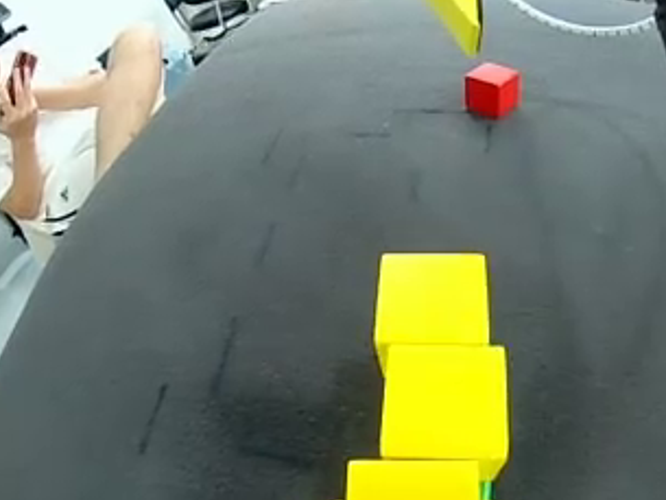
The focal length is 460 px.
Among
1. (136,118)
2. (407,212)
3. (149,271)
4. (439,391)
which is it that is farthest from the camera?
(136,118)

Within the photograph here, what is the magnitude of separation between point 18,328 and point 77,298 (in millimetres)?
68

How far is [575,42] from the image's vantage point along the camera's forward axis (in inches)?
15.77

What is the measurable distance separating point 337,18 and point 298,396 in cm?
48.8

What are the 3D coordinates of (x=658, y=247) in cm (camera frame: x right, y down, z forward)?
(18.6, -0.9, 21.9)

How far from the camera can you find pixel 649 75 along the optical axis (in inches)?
13.58

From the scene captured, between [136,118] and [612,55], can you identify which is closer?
[612,55]

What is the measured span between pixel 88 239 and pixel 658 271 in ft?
1.34

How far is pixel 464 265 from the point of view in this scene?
0.13 meters

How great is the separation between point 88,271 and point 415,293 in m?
0.29

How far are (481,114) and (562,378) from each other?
0.718 ft

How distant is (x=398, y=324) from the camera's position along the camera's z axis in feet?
0.40

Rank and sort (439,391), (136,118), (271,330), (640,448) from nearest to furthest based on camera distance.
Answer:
(439,391) < (640,448) < (271,330) < (136,118)

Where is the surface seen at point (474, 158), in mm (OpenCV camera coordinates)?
(93, -65, 298)

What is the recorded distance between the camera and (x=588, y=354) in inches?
7.46

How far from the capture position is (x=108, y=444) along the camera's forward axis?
219 millimetres

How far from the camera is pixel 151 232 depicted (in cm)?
32.6

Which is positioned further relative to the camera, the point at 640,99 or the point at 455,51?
the point at 455,51

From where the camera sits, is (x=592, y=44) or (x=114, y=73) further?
(x=114, y=73)

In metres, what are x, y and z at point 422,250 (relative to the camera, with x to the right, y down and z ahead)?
(0.050, 0.000, 0.254)

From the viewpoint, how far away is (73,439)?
0.740 feet

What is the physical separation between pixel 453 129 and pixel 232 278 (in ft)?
0.61

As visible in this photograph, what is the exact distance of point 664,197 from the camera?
0.24 m
